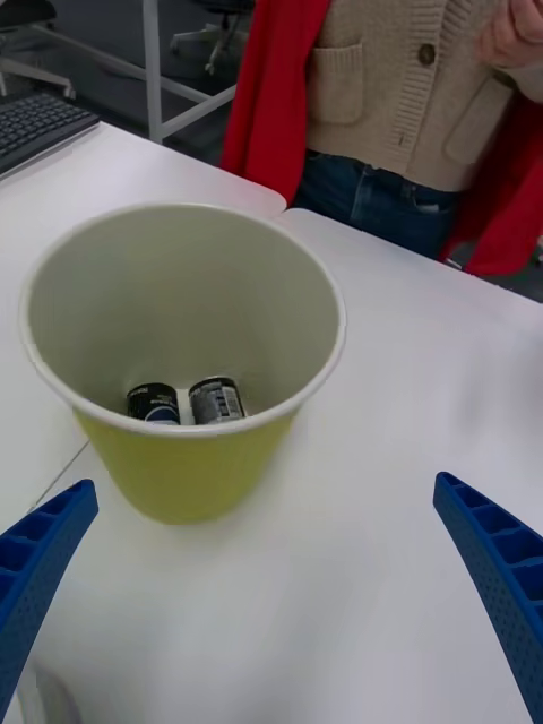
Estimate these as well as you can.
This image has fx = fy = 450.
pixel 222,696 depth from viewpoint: 345 mm
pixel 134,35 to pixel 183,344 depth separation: 2615 mm
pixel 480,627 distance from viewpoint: 400 mm
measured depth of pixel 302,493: 455 mm
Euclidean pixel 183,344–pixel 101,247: 155 mm
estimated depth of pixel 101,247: 328 mm
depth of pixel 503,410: 557 mm
